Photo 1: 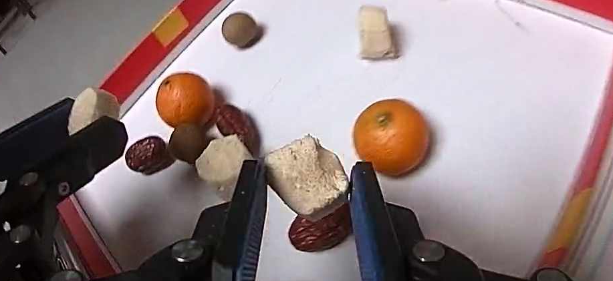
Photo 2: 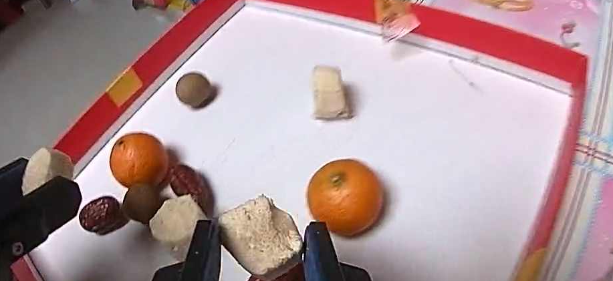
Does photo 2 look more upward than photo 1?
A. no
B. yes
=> B. yes
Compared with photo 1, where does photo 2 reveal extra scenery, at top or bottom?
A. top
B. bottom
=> A. top
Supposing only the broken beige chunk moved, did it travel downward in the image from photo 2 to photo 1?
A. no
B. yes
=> A. no
